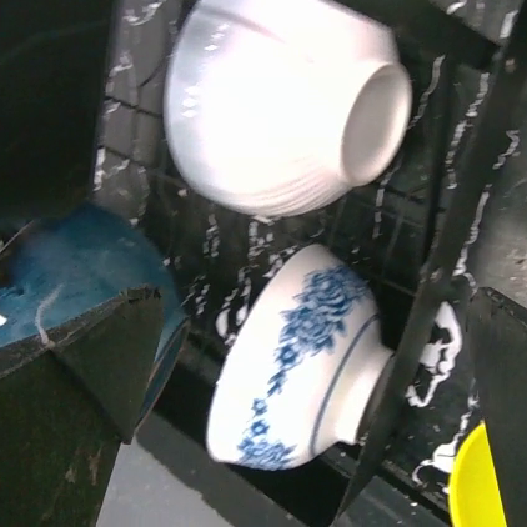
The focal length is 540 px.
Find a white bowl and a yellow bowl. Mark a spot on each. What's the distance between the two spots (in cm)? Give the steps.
White bowl: at (306, 361), depth ≈ 22.9 cm
Yellow bowl: at (465, 482), depth ≈ 25.8 cm
Difference in the image plane ≈ 9.9 cm
Depth difference = 25.8 − 22.9 = 2.9 cm
Total distance = √(difference in the image plane² + depth difference²) = √(9.9² + 2.9²) = 10.3 cm
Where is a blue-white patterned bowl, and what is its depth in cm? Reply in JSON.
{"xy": [79, 257], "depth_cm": 21.0}
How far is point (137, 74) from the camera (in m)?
0.40
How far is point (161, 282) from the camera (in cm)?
23.1
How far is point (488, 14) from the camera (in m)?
0.27
